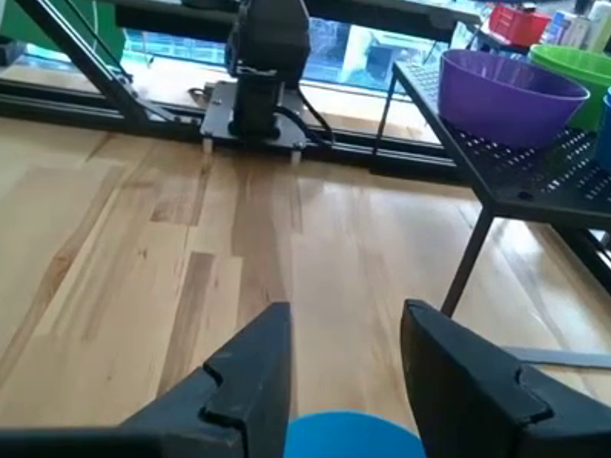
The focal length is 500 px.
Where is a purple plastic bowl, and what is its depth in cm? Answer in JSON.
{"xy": [507, 102], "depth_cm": 36.3}
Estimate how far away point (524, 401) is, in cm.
6.5
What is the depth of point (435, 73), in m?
0.552
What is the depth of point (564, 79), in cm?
40.9
